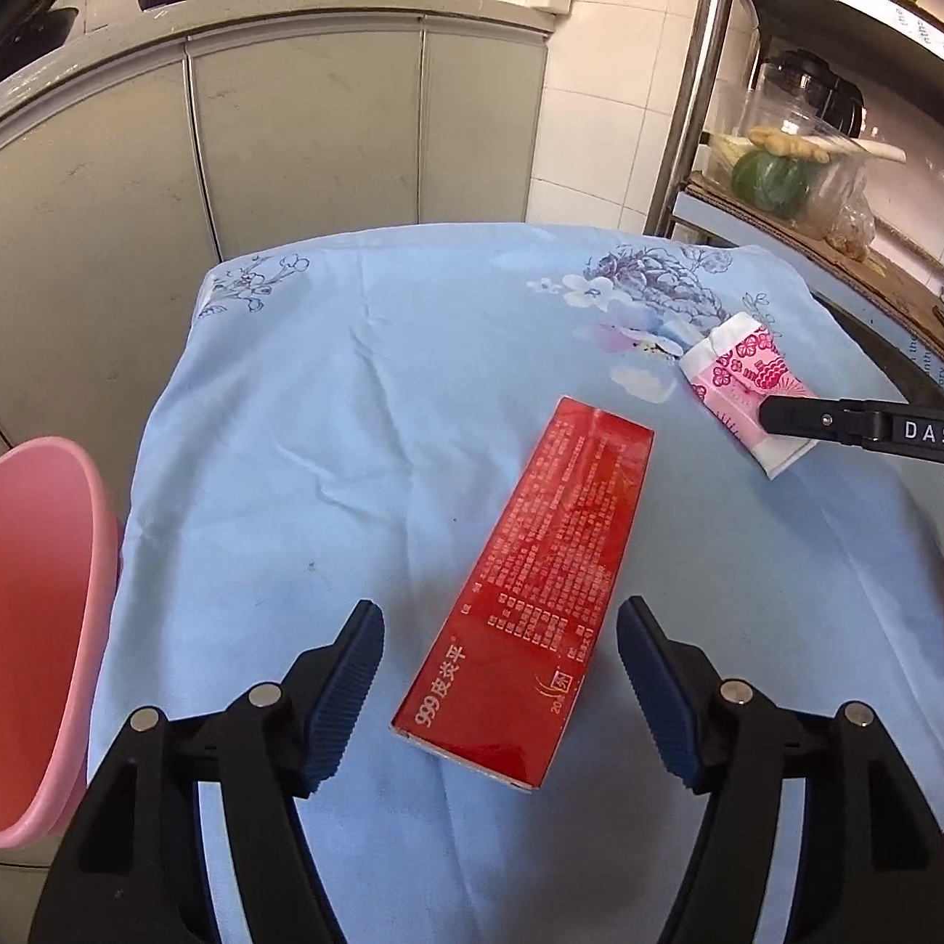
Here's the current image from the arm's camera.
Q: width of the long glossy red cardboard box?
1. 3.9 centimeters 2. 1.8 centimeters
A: 1. 3.9 centimeters
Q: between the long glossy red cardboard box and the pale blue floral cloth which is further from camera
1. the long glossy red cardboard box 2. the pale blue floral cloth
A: 2. the pale blue floral cloth
